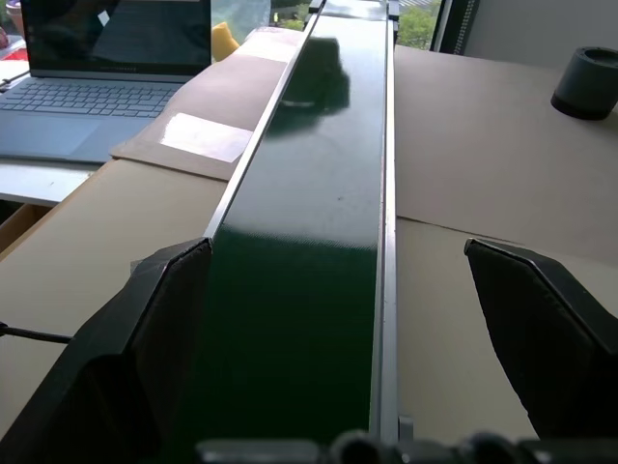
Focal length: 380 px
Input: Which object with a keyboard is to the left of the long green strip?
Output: An open laptop
Input: In the actual world, the green conveyor belt near x=310, y=192 is how far from point x=159, y=426, in cm? Roughly is fine. Digits only.
Output: 15
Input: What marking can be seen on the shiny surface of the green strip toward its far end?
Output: A dark shadowy reflection
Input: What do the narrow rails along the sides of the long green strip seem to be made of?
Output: They seem to be made of silvery metal, perhaps aluminium.
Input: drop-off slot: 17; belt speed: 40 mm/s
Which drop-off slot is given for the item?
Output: The drop-off slot given is 17.
